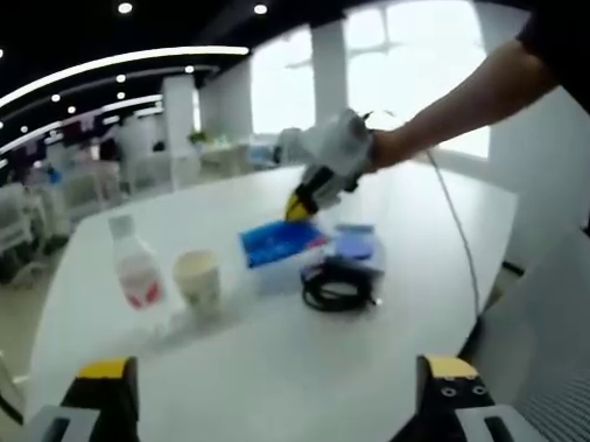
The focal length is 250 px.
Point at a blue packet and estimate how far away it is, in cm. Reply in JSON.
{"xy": [272, 241], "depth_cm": 38.9}
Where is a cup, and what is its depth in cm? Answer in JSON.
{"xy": [197, 268], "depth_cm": 32.8}
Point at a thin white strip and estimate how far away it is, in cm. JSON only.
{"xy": [236, 49], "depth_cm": 332.8}
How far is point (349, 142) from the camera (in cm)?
24.6
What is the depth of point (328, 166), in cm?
27.8
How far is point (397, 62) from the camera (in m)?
1.808
